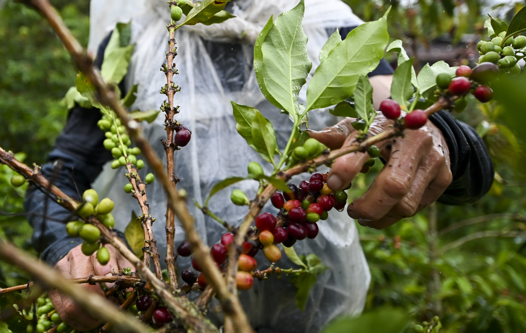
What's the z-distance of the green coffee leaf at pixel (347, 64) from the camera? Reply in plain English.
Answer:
In this image, the depth of the green coffee leaf at pixel (347, 64) is roughly 21.4 inches.
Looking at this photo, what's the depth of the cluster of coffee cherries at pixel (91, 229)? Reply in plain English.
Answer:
The camera sees the cluster of coffee cherries at pixel (91, 229) at a depth of 18.0 inches.
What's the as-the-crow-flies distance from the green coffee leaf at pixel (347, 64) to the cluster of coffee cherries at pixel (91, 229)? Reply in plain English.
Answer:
The Euclidean distance from the green coffee leaf at pixel (347, 64) to the cluster of coffee cherries at pixel (91, 229) measures 13.3 inches.
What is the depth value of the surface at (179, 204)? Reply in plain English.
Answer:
Seen from the camera, the surface at (179, 204) lies at a depth of 15.6 inches.
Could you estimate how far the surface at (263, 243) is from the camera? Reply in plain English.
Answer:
Relative to the camera, the surface at (263, 243) sits at a depth of 20.2 inches.
